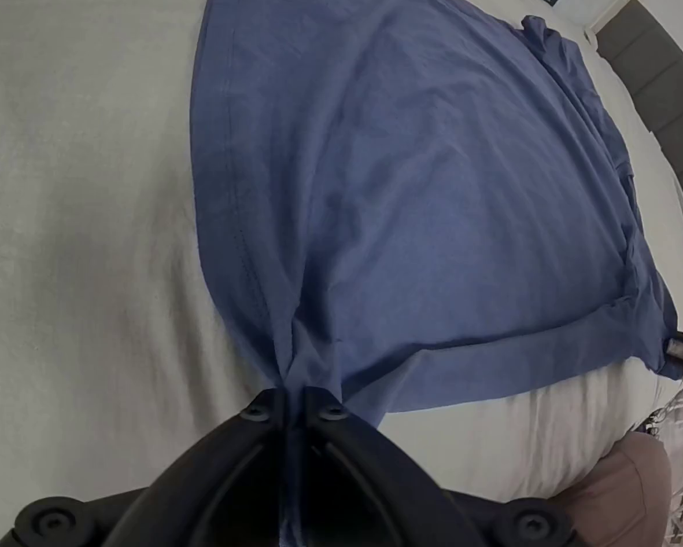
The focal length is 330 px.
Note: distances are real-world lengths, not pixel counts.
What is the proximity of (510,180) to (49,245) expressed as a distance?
0.999 ft

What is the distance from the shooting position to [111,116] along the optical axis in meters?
0.131

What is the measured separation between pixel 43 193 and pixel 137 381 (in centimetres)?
10.1

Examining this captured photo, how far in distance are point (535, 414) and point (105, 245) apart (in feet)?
0.957

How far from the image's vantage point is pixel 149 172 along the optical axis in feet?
0.441

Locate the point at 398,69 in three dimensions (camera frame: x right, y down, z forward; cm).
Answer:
(4.7, -15.0, 21.4)

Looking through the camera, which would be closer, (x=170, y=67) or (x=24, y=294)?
(x=24, y=294)

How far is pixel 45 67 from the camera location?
0.115 meters

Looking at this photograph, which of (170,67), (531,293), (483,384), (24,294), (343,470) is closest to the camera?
(343,470)

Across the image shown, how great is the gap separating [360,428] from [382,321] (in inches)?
3.47

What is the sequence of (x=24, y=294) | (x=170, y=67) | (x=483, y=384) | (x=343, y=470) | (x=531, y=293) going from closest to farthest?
(x=343, y=470), (x=24, y=294), (x=170, y=67), (x=483, y=384), (x=531, y=293)

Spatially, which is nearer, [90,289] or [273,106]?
[90,289]

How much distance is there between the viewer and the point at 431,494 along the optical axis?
0.198 ft

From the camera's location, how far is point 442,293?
19.0cm

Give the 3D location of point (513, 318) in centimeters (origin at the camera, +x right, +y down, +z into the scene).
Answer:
(12.0, 3.2, 21.1)

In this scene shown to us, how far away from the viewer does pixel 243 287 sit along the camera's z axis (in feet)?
0.458

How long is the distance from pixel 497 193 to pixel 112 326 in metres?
0.256

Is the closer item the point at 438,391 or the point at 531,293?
the point at 438,391

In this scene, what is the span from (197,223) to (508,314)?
0.658ft

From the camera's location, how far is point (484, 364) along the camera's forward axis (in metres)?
0.190

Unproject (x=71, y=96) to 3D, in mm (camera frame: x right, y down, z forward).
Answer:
(-147, -98, 122)

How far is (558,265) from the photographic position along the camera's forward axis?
0.243 meters

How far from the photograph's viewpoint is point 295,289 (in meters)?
0.149
